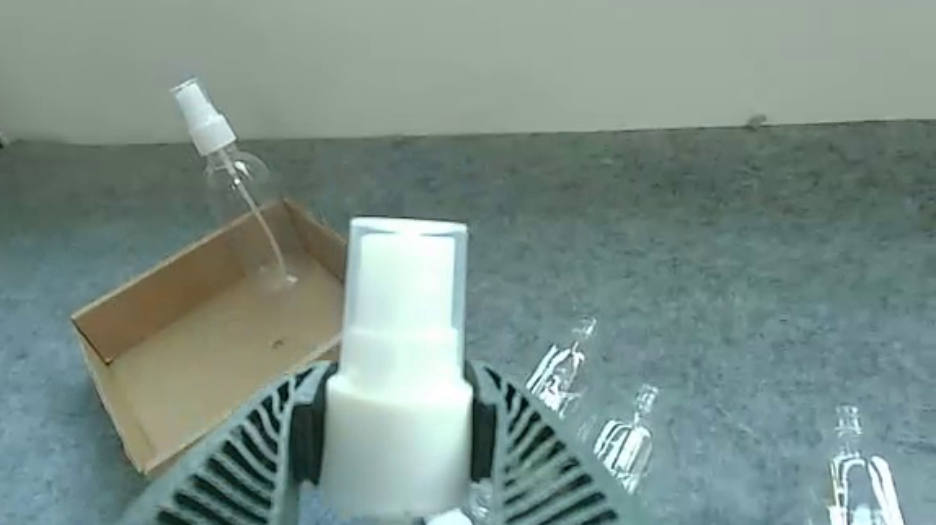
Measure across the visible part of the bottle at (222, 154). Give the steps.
Physical span ≈ 14.4 cm
Endpoints: (186, 81), (288, 285)
Span in the image = √((288 − 186)² + (285 − 81)²) = 228 px
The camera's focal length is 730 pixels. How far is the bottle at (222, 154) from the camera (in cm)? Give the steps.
Depth = focal length × physical span / span in the image = 730 × 14.4 / 228 = 46.1 cm
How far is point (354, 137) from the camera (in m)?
0.611
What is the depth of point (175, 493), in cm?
9.0
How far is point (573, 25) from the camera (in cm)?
48.9
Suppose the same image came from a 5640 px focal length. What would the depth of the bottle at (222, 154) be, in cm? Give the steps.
Depth = focal length × physical span / span in the image = 5640 × 14.4 / 228 = 356.2 cm
